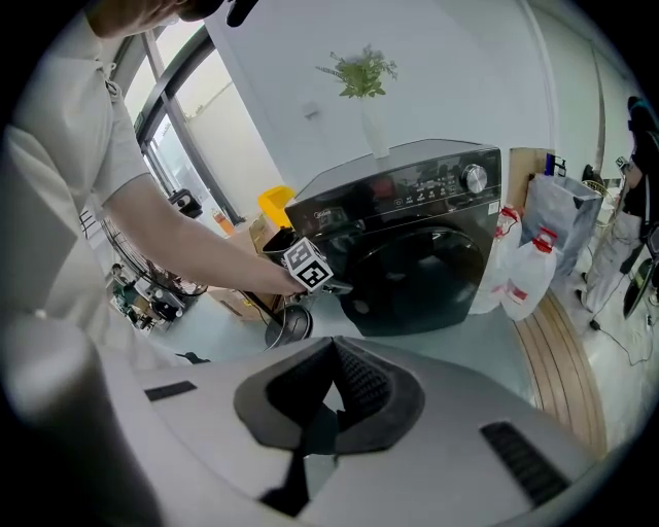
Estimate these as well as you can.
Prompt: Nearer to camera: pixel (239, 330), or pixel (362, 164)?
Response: pixel (362, 164)

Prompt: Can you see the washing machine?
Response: Yes

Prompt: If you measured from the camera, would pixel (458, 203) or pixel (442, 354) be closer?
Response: pixel (458, 203)

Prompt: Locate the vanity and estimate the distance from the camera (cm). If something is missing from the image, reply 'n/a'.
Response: n/a

